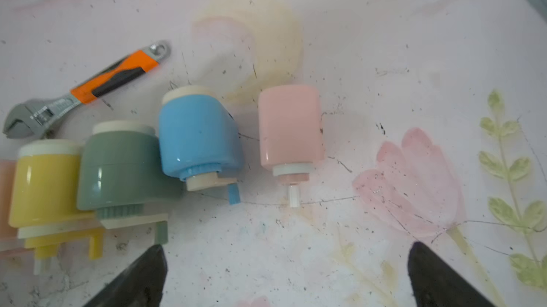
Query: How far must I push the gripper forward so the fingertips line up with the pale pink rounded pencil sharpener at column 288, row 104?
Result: 12.4 centimeters
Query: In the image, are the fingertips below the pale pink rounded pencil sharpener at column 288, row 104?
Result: yes
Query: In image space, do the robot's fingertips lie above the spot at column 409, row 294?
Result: yes
